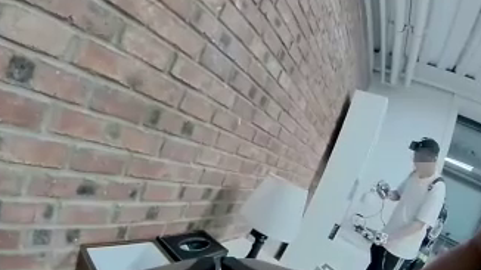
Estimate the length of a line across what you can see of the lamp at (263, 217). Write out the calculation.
True size: about 20.0 cm
Edges: (242, 207), (297, 233)
Size in the image = sqrt((297 - 242)^2 + (233 - 207)^2) = 61 px
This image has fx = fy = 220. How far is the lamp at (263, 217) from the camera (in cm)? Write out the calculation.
Depth = focal length * true size / size in the image = 220 * 20.0 / 61 = 72.1 cm
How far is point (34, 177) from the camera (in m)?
0.32
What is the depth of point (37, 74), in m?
0.28
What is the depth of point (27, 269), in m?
0.34
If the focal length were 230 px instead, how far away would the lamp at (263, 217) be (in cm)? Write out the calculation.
Depth = focal length * true size / size in the image = 230 * 20.0 / 61 = 75.4 cm
